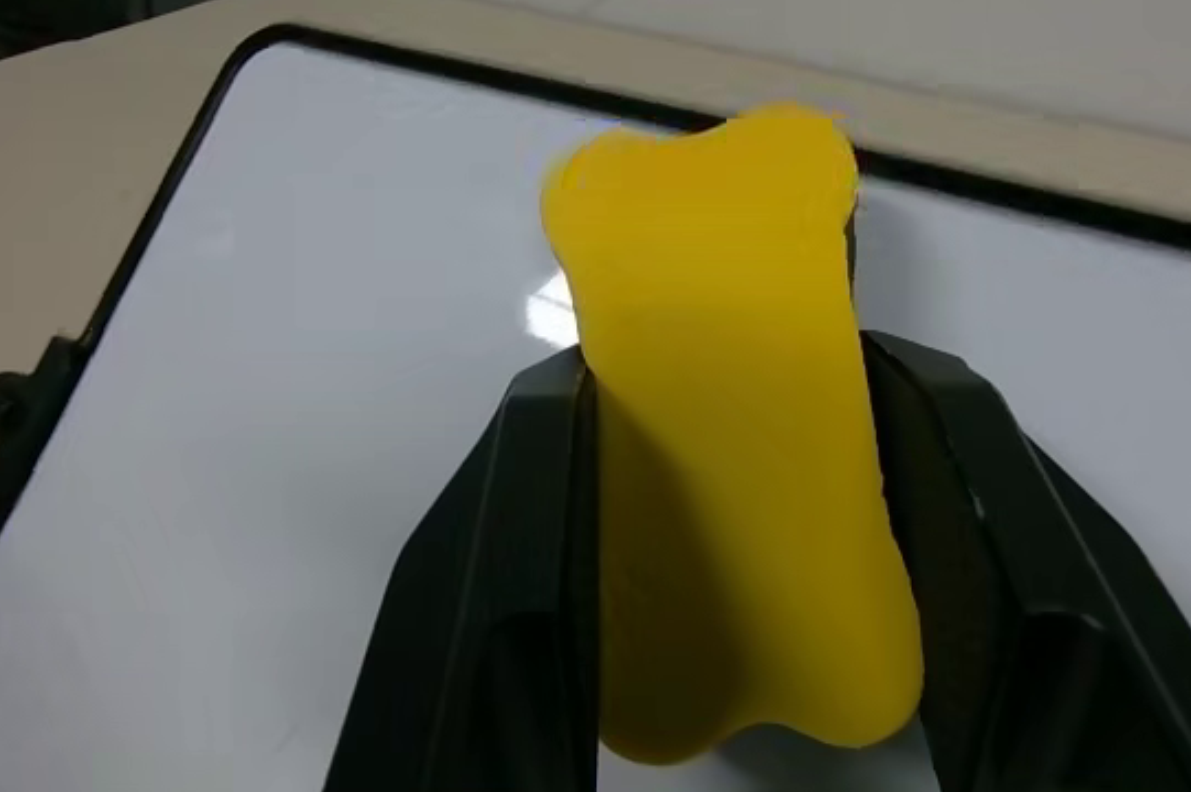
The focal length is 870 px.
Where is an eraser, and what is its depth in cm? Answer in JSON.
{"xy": [734, 427], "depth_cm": 8.6}
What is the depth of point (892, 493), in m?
0.087
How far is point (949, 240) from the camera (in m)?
0.116
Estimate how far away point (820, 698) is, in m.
0.083
